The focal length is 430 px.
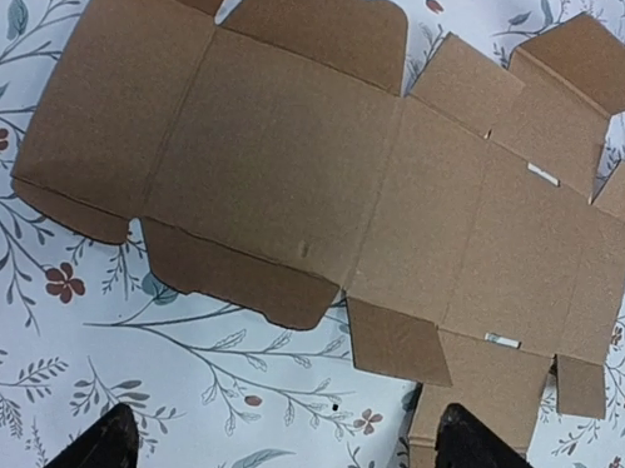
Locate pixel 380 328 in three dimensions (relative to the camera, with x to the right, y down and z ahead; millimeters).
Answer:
(32, 44, 195)

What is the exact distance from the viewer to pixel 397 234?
0.679ft

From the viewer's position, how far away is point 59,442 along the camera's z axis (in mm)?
166

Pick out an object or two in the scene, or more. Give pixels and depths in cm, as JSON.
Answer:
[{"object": "paper box", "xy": [302, 170], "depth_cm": 19.2}]

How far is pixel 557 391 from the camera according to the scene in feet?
0.771

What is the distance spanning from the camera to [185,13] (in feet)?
0.570

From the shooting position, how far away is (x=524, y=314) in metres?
0.234

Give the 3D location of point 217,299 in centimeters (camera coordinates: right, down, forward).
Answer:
(-4.3, 3.0, 18.8)

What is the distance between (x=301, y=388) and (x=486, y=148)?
0.163m

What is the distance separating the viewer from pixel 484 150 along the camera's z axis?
8.83 inches

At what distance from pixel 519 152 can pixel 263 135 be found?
0.154 m

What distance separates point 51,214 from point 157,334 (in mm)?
72

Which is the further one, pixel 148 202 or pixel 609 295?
pixel 609 295

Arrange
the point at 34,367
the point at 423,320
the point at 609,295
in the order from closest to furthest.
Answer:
the point at 34,367
the point at 423,320
the point at 609,295

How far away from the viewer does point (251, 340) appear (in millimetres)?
192

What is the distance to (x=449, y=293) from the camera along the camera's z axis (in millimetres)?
218

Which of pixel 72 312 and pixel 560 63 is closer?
pixel 72 312

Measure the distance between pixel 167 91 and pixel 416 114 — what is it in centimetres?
12.3
